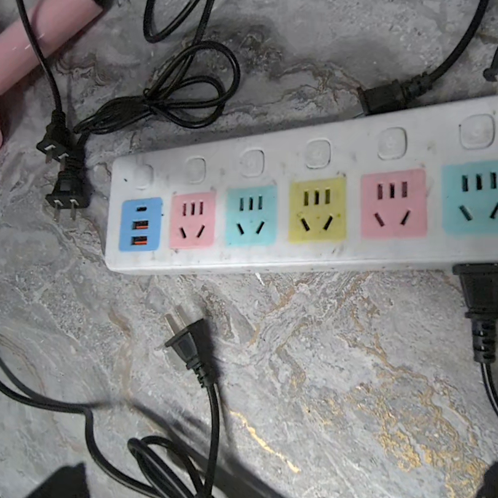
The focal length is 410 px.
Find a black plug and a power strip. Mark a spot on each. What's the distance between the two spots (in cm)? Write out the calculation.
Black plug: pixel (482, 276), depth ~ 20.2 cm
Power strip: pixel (490, 177), depth ~ 20.2 cm
Gap in the image plane ~ 4.6 cm
Depth gap = 20.2 - 20.2 = 0.0 cm
Total distance = sqrt(gap in the image plane**2 + depth gap**2) = sqrt(4.6**2 + 0.0**2) = 4.6 cm
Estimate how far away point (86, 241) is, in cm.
33.5
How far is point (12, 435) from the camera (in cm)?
33.4
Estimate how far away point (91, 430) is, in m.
0.298
